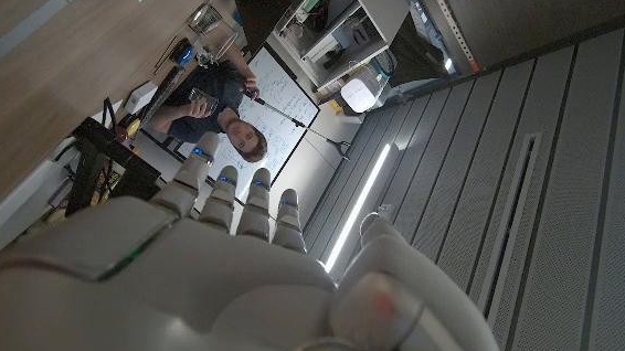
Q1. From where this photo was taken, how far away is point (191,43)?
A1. 0.76 m

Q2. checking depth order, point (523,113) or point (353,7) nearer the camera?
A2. point (523,113)

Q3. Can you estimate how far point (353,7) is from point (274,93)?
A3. 0.85 m

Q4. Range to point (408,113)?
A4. 2.45 m

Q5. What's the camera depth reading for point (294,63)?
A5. 2.36 m

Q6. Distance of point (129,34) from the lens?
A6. 0.36 m

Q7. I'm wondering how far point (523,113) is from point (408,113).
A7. 0.97 m

